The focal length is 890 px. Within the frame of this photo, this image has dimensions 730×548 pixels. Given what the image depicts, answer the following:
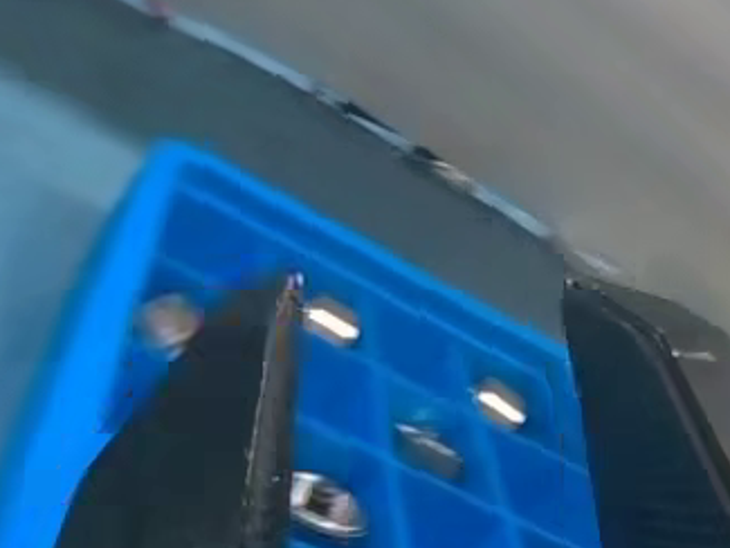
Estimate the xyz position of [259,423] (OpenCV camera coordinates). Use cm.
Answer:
(-0.8, 1.2, 7.3)

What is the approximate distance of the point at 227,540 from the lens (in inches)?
2.47

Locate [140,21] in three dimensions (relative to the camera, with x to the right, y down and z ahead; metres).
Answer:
(-0.161, -0.182, 0.626)

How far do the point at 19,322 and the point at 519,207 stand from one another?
0.566m

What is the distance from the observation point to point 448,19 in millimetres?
703

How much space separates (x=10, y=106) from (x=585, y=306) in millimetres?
389

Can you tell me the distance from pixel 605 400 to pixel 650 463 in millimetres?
12

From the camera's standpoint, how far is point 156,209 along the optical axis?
313 millimetres

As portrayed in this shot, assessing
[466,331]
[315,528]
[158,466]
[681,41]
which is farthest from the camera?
[681,41]

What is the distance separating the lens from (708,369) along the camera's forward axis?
0.076 meters

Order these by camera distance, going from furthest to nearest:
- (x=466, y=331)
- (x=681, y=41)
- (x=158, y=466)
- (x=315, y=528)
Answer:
(x=681, y=41) → (x=466, y=331) → (x=315, y=528) → (x=158, y=466)

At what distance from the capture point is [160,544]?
62 millimetres

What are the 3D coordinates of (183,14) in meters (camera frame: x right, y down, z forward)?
(-0.140, -0.201, 0.672)

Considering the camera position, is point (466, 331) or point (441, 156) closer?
point (466, 331)

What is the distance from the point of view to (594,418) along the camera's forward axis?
0.093 meters

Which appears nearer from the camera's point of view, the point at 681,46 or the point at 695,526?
the point at 695,526

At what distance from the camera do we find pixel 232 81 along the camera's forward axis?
0.641 meters

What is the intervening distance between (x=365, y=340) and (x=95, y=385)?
16.2 centimetres

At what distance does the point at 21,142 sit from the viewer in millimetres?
399

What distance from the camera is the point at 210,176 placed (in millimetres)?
355

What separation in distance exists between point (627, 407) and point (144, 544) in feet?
0.147

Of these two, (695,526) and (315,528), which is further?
(315,528)
